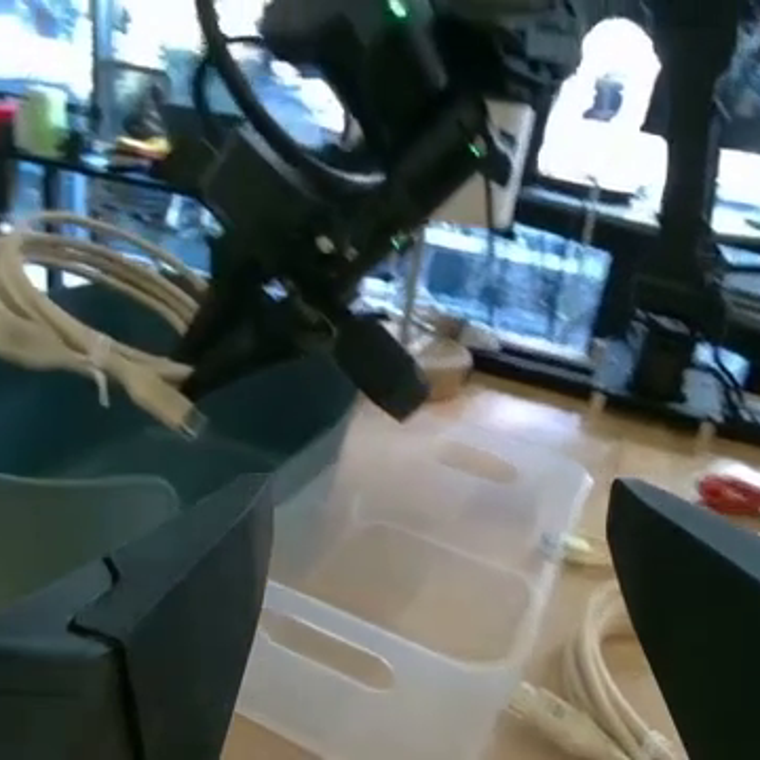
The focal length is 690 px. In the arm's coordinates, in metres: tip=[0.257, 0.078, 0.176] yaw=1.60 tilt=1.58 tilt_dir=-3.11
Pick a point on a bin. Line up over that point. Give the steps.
Bin: pixel (13, 452)
Spot straight below the gripper: below the picture
Offset right in the picture ≈ -0.200 m
Offset up in the picture ≈ 0.267 m
Picture right, in the arm's axes = (cos(yaw), sin(yaw)) = (cos(1.60), sin(1.60)) = (-0.029, 1.000)
Picture up, in the arm's axes = (-sin(yaw), cos(yaw)) = (-1.000, -0.029)
Move = offset right · picture right + offset up · picture up = -0.200 · (-0.029, 1.000) + 0.267 · (-1.000, -0.029) = (-0.261, -0.208) m
New position = tip + move = (0.257, 0.078) + (-0.261, -0.208) = (-0.004, -0.130) m
Distance to move = √((-0.261)² + (-0.208)²) = 0.334 m
Lined up already (within 0.02 m)? 0.334 ≥ 0.02, so no
